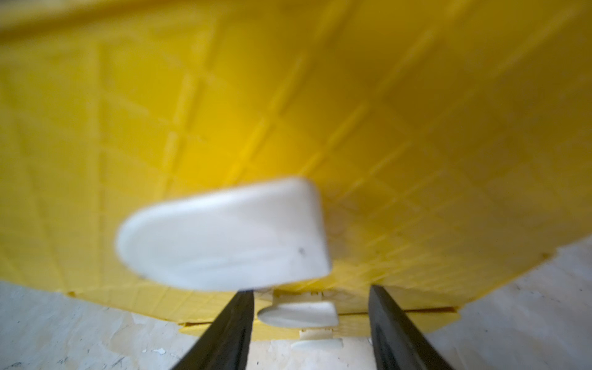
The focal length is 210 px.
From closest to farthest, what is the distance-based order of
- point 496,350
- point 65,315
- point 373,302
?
point 373,302
point 496,350
point 65,315

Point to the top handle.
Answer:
[224,234]

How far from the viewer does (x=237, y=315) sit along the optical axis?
8.2 centimetres

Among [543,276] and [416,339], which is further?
[543,276]

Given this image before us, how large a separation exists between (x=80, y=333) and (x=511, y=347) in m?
0.404

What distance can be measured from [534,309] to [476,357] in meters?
0.067

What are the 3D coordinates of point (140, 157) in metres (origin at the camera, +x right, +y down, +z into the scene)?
(-0.037, -0.005, 0.046)

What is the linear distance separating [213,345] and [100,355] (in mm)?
241

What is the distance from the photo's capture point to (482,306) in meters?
0.181

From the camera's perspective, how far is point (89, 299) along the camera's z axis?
0.358 feet

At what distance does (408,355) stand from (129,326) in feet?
0.910

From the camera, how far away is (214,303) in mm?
111

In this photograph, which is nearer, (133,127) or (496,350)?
(133,127)

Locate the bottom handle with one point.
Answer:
(316,343)

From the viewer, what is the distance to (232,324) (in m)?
0.079

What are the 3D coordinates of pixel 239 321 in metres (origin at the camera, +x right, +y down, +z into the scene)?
(-0.026, 0.052, 0.082)

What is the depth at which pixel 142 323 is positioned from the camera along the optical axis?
214 mm

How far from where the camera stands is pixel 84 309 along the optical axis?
9.18 inches

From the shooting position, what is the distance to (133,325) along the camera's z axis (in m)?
0.215
